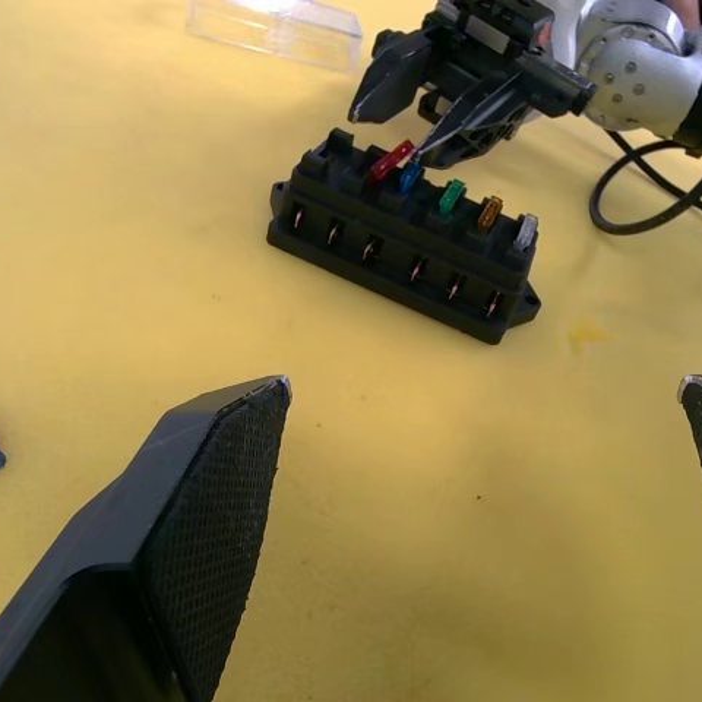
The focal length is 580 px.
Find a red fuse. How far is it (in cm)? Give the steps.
Pixel: (380, 168)
Endpoints: (369, 180), (410, 142)
Apparent span = √((410 − 369)² + (180 − 142)²) = 56 px
Actual span ≈ 2.2 cm
Depth = focal length × actual span / apparent span = 580 × 2.2 / 56 = 22.8 cm
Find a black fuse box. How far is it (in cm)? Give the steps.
Pixel: (383, 237)
Endpoints: (384, 295), (434, 186)
Apparent span = √((434 − 384)² + (295 − 186)²) = 120 px
Actual span ≈ 4.6 cm
Depth = focal length × actual span / apparent span = 580 × 4.6 / 120 = 22.2 cm
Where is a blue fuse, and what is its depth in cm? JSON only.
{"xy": [413, 171], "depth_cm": 21.6}
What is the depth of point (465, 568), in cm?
15.6
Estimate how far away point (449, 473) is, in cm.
17.7
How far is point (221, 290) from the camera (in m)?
0.203
